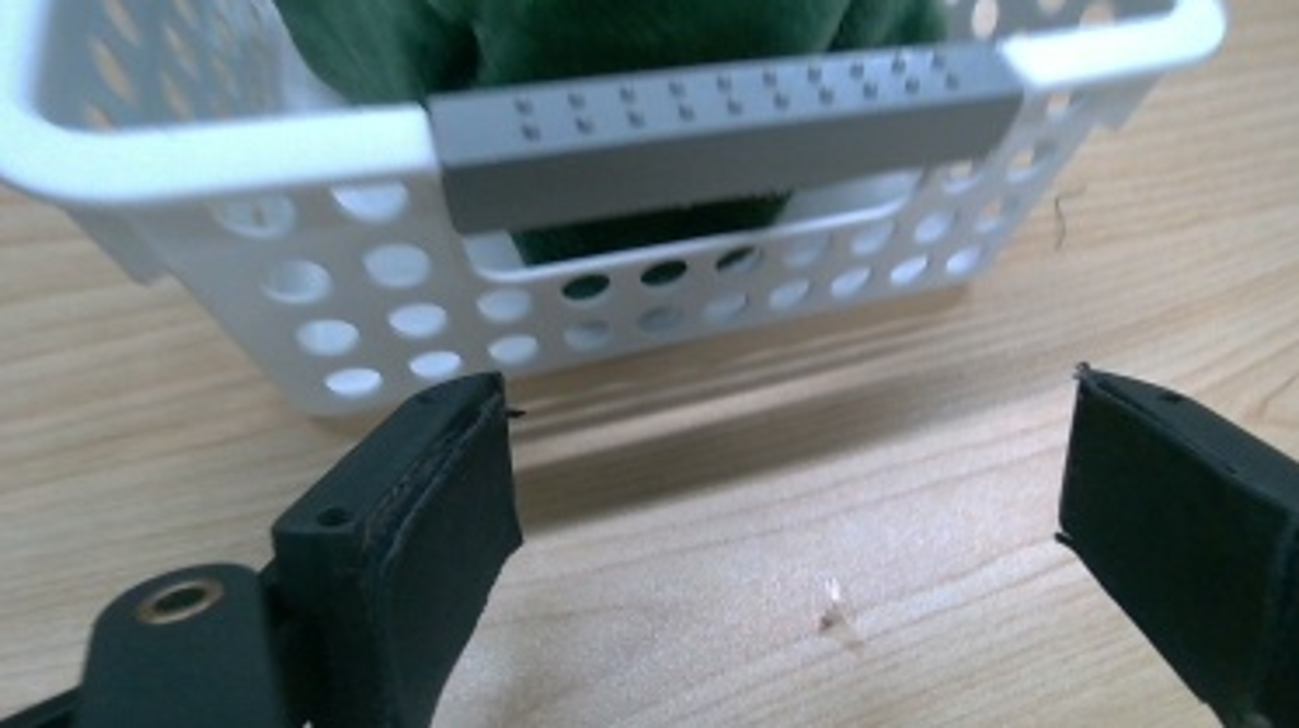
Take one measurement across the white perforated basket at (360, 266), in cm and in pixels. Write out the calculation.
Physical size ≈ 15.7 cm
Edge pixels: (19, 184), (1046, 184)
Apparent size = 1046 − 19 = 1027 px
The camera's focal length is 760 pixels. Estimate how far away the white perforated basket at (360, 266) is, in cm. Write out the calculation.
Depth = focal length × physical size / apparent size = 760 × 15.7 / 1027 = 11.6 cm
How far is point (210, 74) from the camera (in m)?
0.150
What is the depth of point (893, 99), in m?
0.101
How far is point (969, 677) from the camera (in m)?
0.135
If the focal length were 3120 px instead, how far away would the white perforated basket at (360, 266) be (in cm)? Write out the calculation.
Depth = focal length × physical size / apparent size = 3120 × 15.7 / 1027 = 47.7 cm
